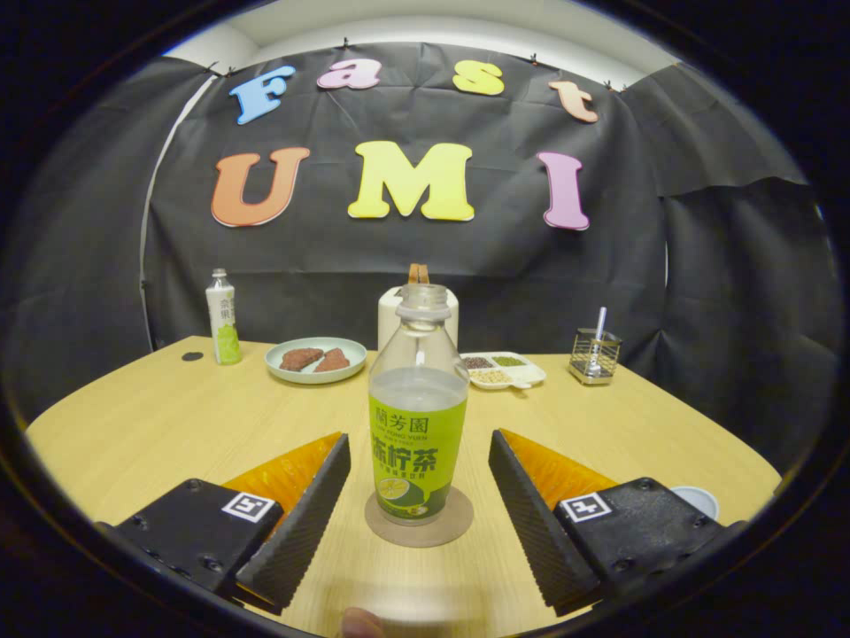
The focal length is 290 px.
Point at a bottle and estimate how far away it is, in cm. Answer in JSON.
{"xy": [418, 375], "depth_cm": 15.0}
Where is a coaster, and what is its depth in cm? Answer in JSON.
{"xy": [429, 534], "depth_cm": 16.2}
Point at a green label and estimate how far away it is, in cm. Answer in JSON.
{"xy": [413, 437], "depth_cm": 14.8}
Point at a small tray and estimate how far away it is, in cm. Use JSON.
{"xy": [528, 375], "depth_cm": 48.0}
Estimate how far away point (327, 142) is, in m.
0.620
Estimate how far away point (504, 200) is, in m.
0.692
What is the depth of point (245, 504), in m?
0.059
